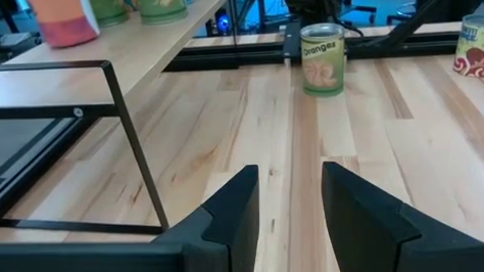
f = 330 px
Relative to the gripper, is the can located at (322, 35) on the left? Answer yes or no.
no
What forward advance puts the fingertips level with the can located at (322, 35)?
16.1 inches
